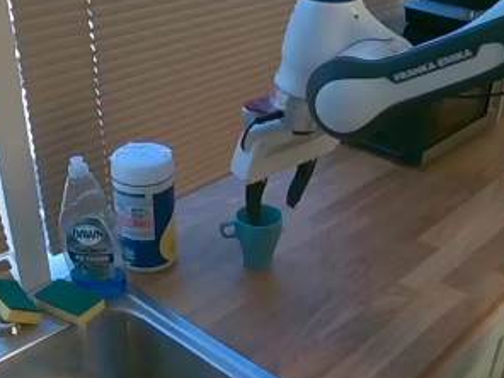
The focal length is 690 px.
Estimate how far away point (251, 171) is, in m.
0.940
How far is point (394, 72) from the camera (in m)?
0.743
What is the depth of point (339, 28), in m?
0.844
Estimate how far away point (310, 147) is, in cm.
100.3
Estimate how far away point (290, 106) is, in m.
0.915
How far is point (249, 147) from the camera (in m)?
0.922
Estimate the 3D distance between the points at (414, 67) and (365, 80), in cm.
5.4
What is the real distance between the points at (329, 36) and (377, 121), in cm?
14.2
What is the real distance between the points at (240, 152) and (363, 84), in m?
0.221
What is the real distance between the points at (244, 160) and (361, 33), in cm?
22.2
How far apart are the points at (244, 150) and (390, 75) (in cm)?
24.3
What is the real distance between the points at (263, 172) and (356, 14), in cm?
24.4
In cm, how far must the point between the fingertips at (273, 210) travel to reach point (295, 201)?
4.1
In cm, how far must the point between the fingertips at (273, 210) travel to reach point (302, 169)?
7.8
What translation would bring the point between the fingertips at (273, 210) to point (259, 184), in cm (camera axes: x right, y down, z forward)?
-2.9, -3.5, -8.6
